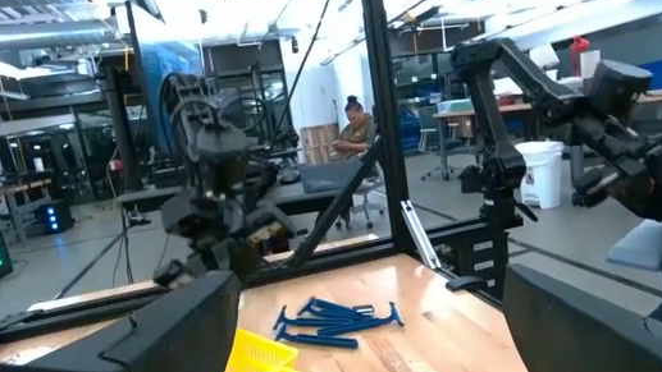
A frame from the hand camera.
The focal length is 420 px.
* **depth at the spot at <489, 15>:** 16.7 feet
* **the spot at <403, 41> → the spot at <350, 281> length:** 16.4 feet
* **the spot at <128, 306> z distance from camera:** 2.3 feet
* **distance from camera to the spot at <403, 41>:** 17.2 feet
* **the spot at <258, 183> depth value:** 4.3 feet
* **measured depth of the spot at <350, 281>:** 2.4 feet
